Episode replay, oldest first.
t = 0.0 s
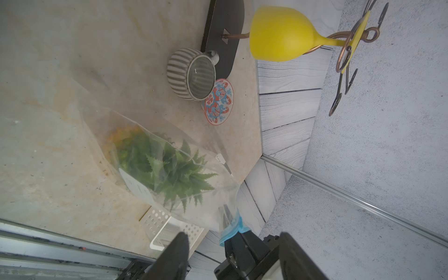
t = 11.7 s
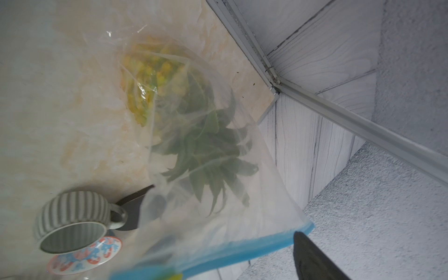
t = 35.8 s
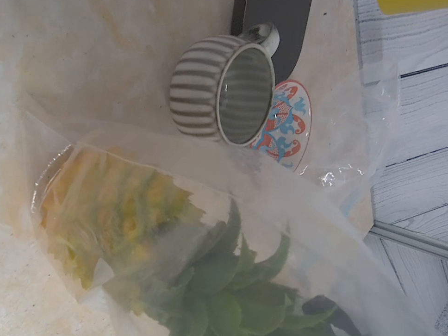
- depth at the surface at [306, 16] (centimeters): 45.6
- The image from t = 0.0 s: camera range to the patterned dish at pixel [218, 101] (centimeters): 45.9
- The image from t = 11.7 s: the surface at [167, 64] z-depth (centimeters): 15.8
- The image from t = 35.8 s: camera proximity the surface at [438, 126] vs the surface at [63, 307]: surface at [63, 307]
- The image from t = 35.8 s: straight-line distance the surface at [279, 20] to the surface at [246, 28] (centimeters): 5.8
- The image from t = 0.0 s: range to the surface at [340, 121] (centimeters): 60.3
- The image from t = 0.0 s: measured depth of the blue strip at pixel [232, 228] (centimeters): 20.7
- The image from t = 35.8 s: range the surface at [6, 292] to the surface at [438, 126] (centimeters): 74.2
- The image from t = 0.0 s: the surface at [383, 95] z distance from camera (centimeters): 47.3
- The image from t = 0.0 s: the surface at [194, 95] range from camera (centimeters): 34.4
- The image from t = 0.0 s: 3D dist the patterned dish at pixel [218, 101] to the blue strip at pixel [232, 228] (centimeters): 34.1
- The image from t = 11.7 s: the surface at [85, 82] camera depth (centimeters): 22.5
